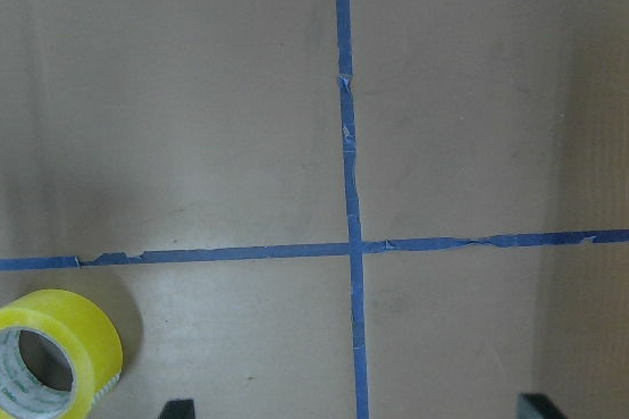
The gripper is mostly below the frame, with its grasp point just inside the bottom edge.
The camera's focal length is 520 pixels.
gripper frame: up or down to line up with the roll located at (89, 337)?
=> In the gripper's own frame, the vertical direction toward the roll located at (89, 337) is down.
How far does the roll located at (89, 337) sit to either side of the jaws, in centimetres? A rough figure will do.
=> The TCP must translate sideways to align with the roll located at (89, 337), by 19 cm to the left.
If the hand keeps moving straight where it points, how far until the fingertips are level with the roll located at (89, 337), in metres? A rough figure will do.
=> The roll located at (89, 337) lies ahead of the gripper tips, along the gripper axis, by 0.25 m.
